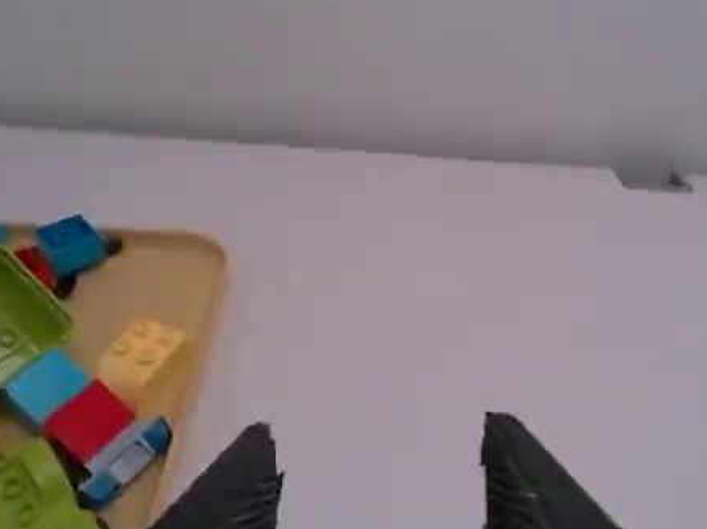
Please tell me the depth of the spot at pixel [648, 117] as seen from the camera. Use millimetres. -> About 561 millimetres.
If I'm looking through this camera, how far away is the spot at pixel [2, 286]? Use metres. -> About 0.351 metres.
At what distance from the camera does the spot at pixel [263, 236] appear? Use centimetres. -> About 46.8 centimetres.
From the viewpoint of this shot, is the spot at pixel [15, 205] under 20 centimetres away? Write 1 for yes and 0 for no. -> 0
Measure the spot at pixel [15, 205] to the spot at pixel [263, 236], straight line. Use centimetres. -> About 19.2 centimetres.
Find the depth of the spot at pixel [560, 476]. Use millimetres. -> About 72 millimetres.
